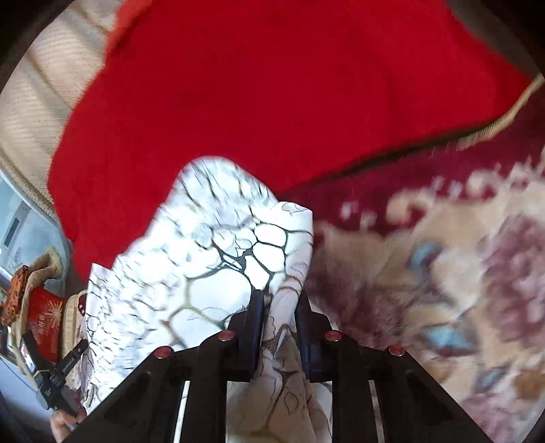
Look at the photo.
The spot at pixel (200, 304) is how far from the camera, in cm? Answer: 15.0 cm
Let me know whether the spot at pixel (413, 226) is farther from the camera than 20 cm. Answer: No
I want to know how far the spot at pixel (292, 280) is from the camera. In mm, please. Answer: 120 mm
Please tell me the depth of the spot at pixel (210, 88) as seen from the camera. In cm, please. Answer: 20.3 cm
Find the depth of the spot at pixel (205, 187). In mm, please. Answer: 208 mm
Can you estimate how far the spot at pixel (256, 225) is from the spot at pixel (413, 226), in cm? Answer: 11.8 cm
